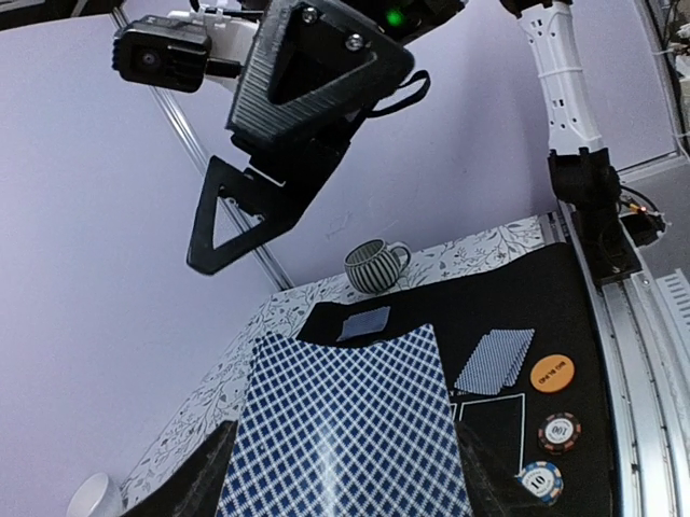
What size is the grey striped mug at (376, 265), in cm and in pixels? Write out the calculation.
Actual size: about 12.7 cm
Endpoints: (349, 279), (409, 249)
Apparent size = sqrt((409 - 349)^2 + (279 - 249)^2) = 67 px
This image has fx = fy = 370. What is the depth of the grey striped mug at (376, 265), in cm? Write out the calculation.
Depth = focal length * actual size / apparent size = 370 * 12.7 / 67 = 70.1 cm
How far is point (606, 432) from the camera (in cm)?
23.7
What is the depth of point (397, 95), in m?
0.66
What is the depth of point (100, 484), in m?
0.45
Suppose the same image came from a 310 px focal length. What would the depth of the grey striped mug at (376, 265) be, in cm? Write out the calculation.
Depth = focal length * actual size / apparent size = 310 * 12.7 / 67 = 58.8 cm
